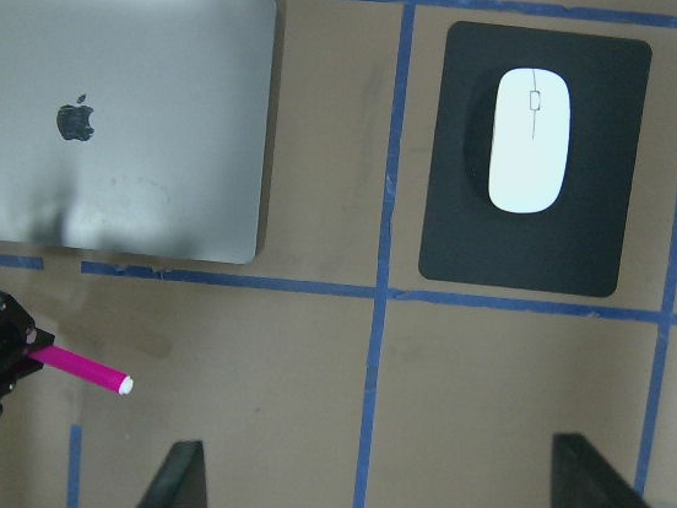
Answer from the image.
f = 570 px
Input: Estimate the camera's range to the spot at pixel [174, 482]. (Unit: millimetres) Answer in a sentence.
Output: The camera is separated from the spot at pixel [174, 482] by 123 mm.
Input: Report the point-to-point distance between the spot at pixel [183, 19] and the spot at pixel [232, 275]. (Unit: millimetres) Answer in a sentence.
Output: The direct distance between the spot at pixel [183, 19] and the spot at pixel [232, 275] works out to 207 mm.
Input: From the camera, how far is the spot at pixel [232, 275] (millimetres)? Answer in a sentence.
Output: The camera is separated from the spot at pixel [232, 275] by 472 mm.
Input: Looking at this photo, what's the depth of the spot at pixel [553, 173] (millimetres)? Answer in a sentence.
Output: From where the picture was taken, the spot at pixel [553, 173] is about 440 mm away.
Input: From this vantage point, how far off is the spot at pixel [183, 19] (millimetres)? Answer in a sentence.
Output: The distance from the camera to the spot at pixel [183, 19] is 443 mm.
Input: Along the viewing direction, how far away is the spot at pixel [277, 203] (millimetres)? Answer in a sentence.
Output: The depth at the spot at pixel [277, 203] is 465 mm.
